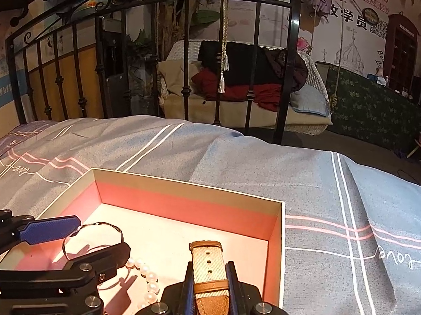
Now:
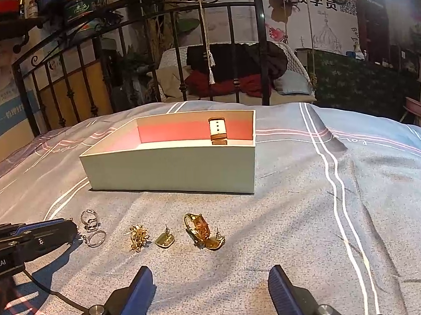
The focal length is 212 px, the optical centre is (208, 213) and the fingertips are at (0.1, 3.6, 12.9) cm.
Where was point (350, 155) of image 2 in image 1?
[395, 311]
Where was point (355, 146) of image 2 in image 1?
[401, 276]
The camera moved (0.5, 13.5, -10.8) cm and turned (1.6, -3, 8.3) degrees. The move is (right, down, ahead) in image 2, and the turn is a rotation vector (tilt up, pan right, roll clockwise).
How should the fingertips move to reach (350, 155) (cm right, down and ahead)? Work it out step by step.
Same point in image 1: (395, 311)
Lens distortion: too large to triangulate
Depth ≈ 20.9 cm
Right of the camera ≈ 17.3 cm
Down from the camera ≈ -7.1 cm
From the fingertips = (right, down, depth) - fingertips = (17.3, -7.1, 20.9) - (0.1, 3.6, 12.9) = (17.2, -10.7, 8.0) cm
Would closing now pinch that exact spot? no
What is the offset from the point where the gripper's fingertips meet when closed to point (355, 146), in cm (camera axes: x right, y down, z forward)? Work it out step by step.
Same point in image 1: (401, 276)
Lens distortion: too large to triangulate
Depth ≈ 23.2 cm
Right of the camera ≈ 20.5 cm
Down from the camera ≈ -9.4 cm
From the fingertips = (right, down, depth) - fingertips = (20.5, -9.4, 23.2) - (0.1, 3.6, 12.9) = (20.4, -13.0, 10.3) cm
Would closing now pinch that exact spot? no
